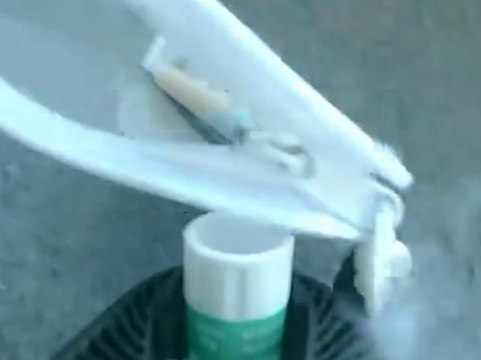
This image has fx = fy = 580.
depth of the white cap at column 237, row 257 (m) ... 0.107
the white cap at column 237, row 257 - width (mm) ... 21
